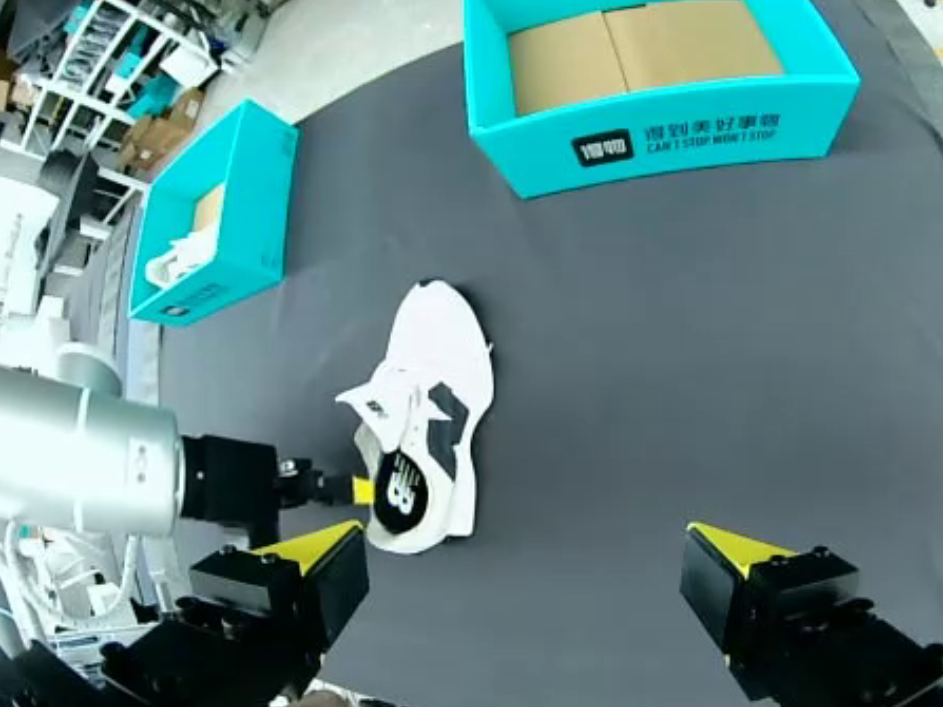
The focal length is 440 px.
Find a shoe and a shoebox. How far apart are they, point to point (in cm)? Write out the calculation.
Shoe: at (425, 399), depth ~ 42.0 cm
Shoebox: at (642, 51), depth ~ 45.0 cm
Offset across the image ~ 50.3 cm
Depth offset = 45.0 - 42.0 = 3.0 cm
Total distance = sqrt(offset across the image**2 + depth offset**2) = sqrt(50.3**2 + 3.0**2) = 50.4 cm
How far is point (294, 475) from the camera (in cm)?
30.6
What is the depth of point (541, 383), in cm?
46.6
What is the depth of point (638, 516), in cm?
42.3
